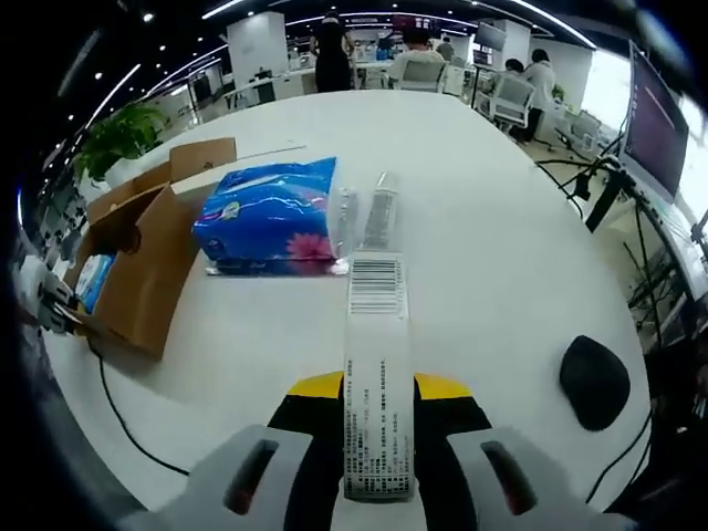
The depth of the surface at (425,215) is 24.2 cm.
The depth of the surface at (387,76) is 169.2 cm.
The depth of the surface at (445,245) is 21.6 cm.
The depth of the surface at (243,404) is 13.1 cm.
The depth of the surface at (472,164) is 31.9 cm.
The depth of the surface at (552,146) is 239.4 cm.
